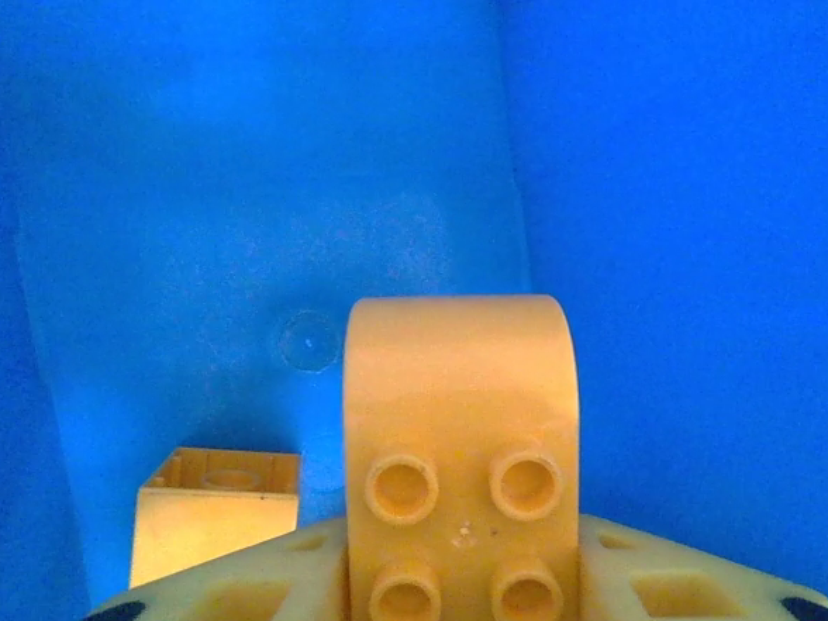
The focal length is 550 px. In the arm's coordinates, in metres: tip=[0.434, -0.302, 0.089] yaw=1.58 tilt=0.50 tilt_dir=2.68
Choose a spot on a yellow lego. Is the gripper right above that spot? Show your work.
Yellow lego: pixel (461, 423)
Where the gripper would land: (458, 546)
Error right in the picture ≈ -0.005 m
Error up in the picture ≈ 0.024 m
Picture right, in the arm's axes = (cos(yaw), sin(yaw)) = (cos(1.58), sin(1.58)) = (-0.009, 1.000)
Picture up, in the arm's axes = (-sin(yaw), cos(yaw)) = (-1.000, -0.009)
Move = error right × picture right + error up × picture up = -0.005 × (-0.009, 1.000) + 0.024 × (-1.000, -0.009) = (-0.024, -0.005) m
Goal = tip + move = (0.434, -0.302) + (-0.024, -0.005) = (0.410, -0.307) m
Length of the move = √((-0.024)² + (-0.005)²) = 0.025 m
Lined up (within 0.02 m)? 0.025 ≥ 0.02, so no
